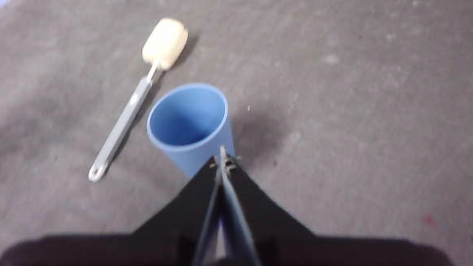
Operator check: the handle @ (126, 118) left or right of TCP?
left
What is the distance that the fingertips are from the cup @ (188, 125)?
28 cm
If the hand keeps moving straight where it points, how far until the fingertips are level with the handle @ (126, 118)?
35 cm
